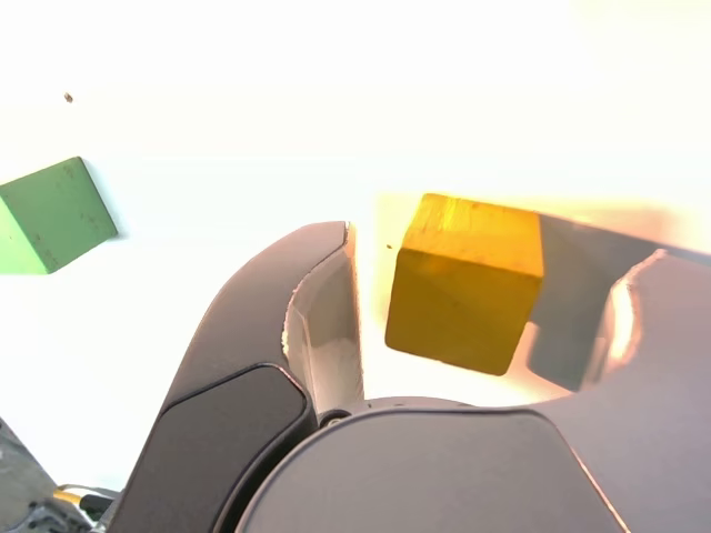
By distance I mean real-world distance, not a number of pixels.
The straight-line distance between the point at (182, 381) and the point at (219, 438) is 0.014 m.
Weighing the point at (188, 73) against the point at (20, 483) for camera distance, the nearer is the point at (188, 73).
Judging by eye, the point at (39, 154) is 0.199 m from the camera.
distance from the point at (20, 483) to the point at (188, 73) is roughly 3.679 m
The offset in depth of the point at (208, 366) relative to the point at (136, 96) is -0.091 m.
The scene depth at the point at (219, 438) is 0.063 m.
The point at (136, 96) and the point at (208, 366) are 0.137 m apart.
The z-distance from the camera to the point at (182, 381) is 0.073 m.
